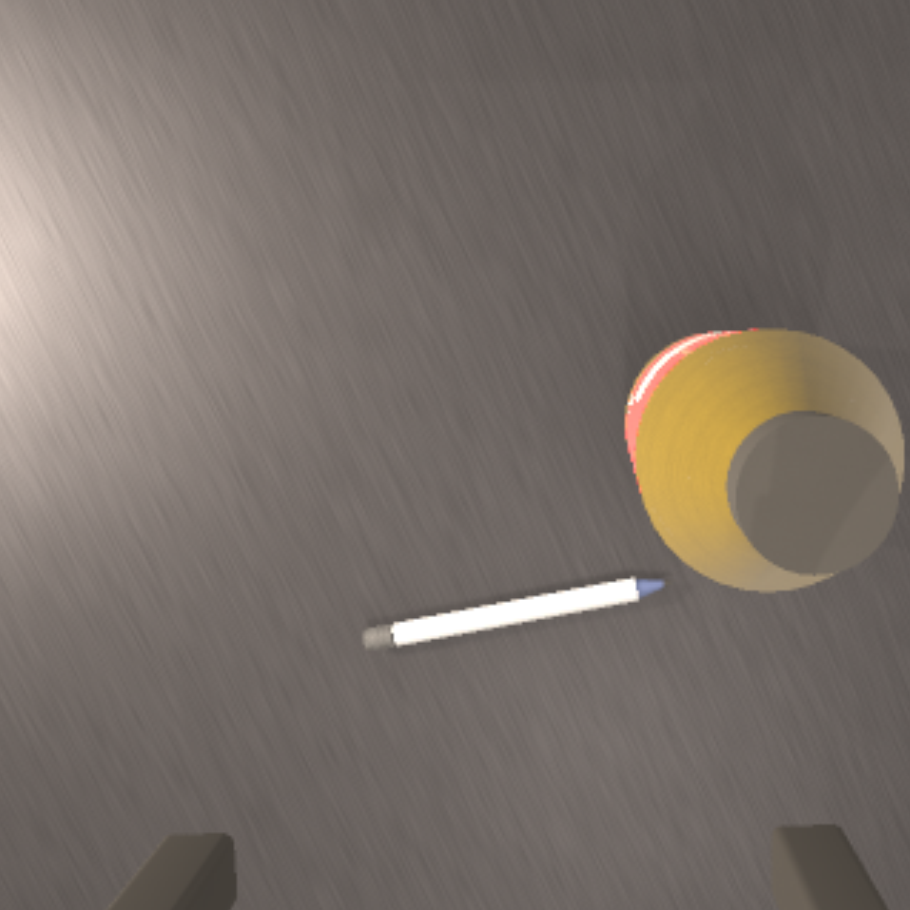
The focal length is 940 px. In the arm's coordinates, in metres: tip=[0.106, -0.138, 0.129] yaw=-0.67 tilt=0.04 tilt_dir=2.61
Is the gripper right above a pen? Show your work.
Pen: pixel (509, 611)
Spot straight below the gripper: (558, 558)
Gap right in the picture ≈ -0.018 m
Gap up in the picture ≈ -0.018 m
Picture right, in the arm's axes = (cos(yaw), sin(yaw)) = (cos(-0.67), sin(-0.67)) = (0.784, -0.621)
Picture up, in the arm's axes = (-sin(yaw), cos(yaw)) = (0.621, 0.784)
Move = gap right × picture right + gap up × picture up = -0.018 × (0.784, -0.621) + (-0.018) × (0.621, 0.784) = (-0.025, -0.003) m
Target = tip + move = (0.106, -0.138) + (-0.025, -0.003) = (0.081, -0.141) m
Distance to move = √((-0.025)² + (-0.003)²) = 0.025 m
Lined up (within 0.02 m)? 0.025 ≥ 0.02, so no
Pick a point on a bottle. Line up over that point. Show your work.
Bottle: pixel (780, 472)
Spot straight below the gripper: (558, 558)
Gap right in the picture ≈ 0.048 m
Gap up in the picture ≈ 0.053 m
Picture right, in the arm's axes = (cos(yaw), sin(yaw)) = (cos(-0.67), sin(-0.67)) = (0.784, -0.621)
Picture up, in the arm's axes = (-sin(yaw), cos(yaw)) = (0.621, 0.784)
Move = gap right × picture right + gap up × picture up = 0.048 × (0.784, -0.621) + 0.053 × (0.621, 0.784) = (0.071, 0.012) m
Target = tip + move = (0.106, -0.138) + (0.071, 0.012) = (0.177, -0.126) m
Distance to move = √(0.071² + 0.012²) = 0.072 m
Lined up to begin with (within 0.02 m)? 0.072 ≥ 0.02, so no
